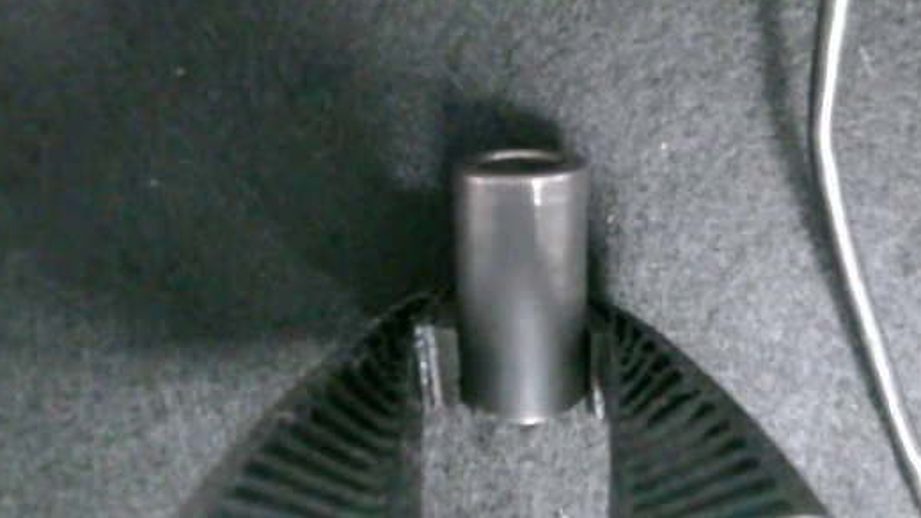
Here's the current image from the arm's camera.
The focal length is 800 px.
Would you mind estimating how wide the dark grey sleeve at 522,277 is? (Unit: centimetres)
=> roughly 1.8 centimetres
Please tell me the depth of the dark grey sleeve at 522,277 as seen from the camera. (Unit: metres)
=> roughly 0.108 metres
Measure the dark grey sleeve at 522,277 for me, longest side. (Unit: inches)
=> roughly 1.5 inches
